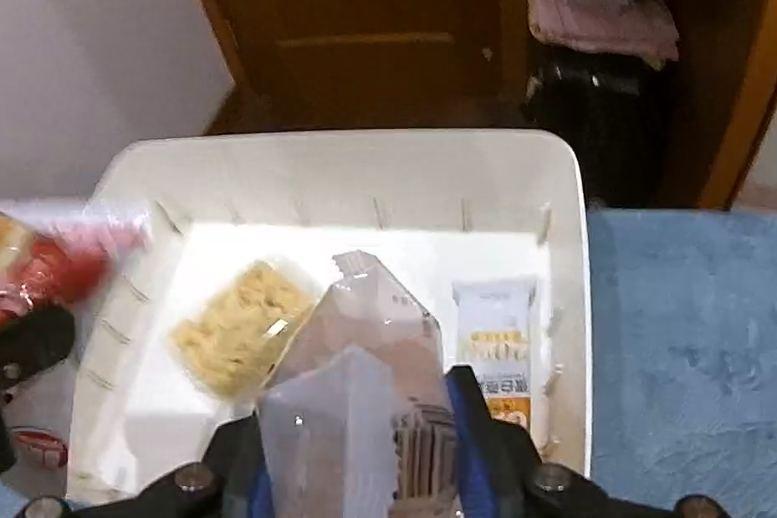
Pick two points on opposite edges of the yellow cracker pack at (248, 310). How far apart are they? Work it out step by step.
Real size ≈ 9.1 cm
Opposite edges: (197, 386), (278, 268)
Size in the image = √((278 − 197)² + (386 − 268)²) = 143 px
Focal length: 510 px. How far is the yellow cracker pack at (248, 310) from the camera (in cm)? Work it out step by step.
Depth = focal length × real size / size in the image = 510 × 9.1 / 143 = 32.5 cm
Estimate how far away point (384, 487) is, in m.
0.089
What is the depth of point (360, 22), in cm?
133.9
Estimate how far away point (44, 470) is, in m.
0.135
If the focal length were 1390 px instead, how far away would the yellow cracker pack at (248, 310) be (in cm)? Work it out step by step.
Depth = focal length × real size / size in the image = 1390 × 9.1 / 143 = 88.5 cm
